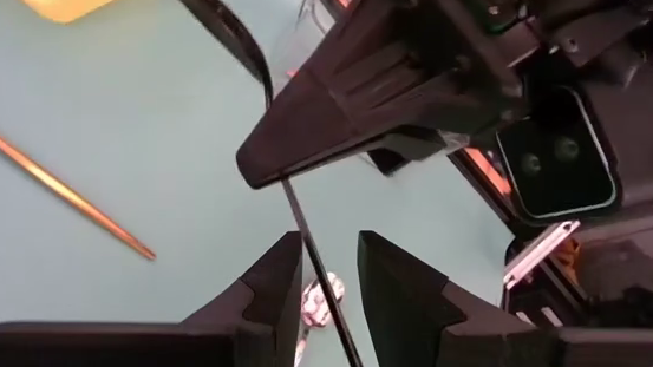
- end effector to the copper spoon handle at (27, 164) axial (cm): 14.0
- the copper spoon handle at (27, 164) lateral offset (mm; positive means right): -184
